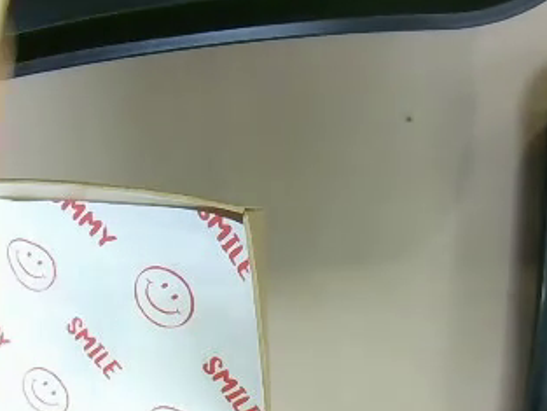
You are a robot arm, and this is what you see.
**What's the distance from my viewpoint to the point at [117, 16]?
a. 301mm b. 157mm**
a. 301mm

**What's the distance from my viewpoint to the point at [353, 249]?
a. 635mm b. 169mm c. 87mm d. 327mm**
d. 327mm

**What's the distance from my viewpoint to the point at [53, 383]?
a. 74mm b. 323mm c. 155mm**
c. 155mm

**What's the distance from my viewpoint to the point at [273, 170]?
a. 319mm b. 582mm c. 1940mm d. 1062mm**
a. 319mm

**What's the distance from my viewpoint to the point at [95, 306]?
a. 146mm b. 234mm**
a. 146mm

**What's the distance from my viewpoint to the point at [432, 313]?
a. 334mm b. 553mm**
a. 334mm

**What's the z-distance of the point at [518, 139] from the camera?
a. 598mm b. 299mm c. 1197mm**
b. 299mm

